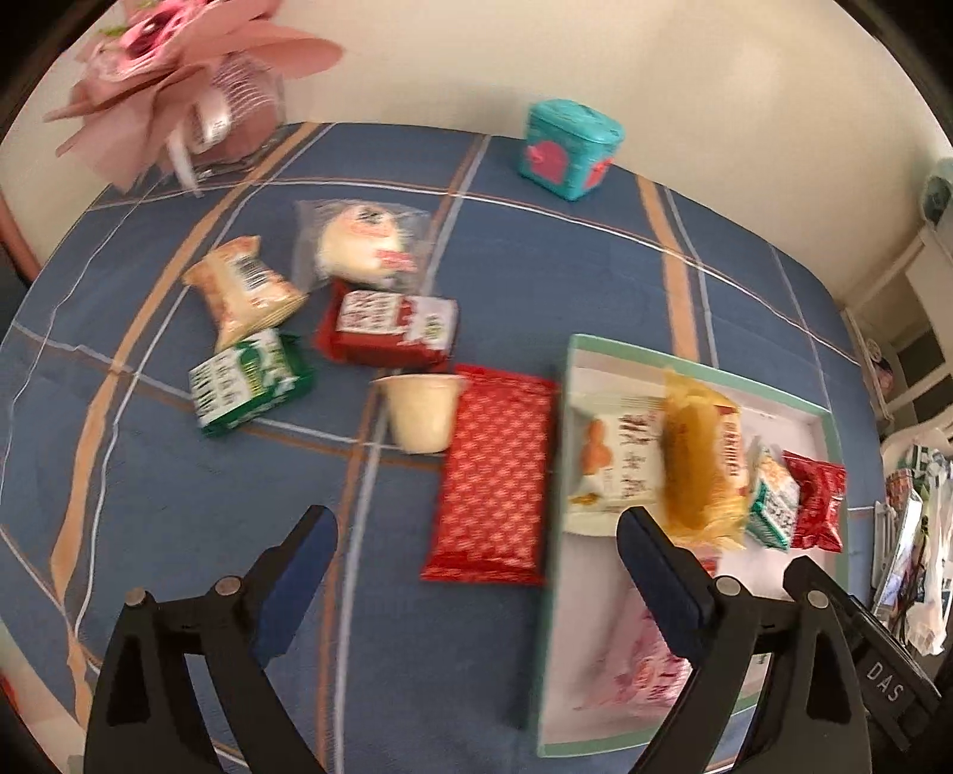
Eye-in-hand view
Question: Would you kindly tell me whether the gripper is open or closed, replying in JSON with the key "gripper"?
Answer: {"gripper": "open"}

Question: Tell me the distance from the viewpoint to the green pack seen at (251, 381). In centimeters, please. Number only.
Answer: 17.0

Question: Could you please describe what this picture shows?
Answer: A robot gripper is positioned over a table with a blue, line-patterned cloth, where several wrapped packs and a small cup sit beside a shallow green-rimmed box holding more packs.

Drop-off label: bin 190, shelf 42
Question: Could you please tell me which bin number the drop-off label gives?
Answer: Bin 190

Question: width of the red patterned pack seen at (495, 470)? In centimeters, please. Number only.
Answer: 5.5

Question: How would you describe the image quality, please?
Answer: Fairly well lit, slightly soft

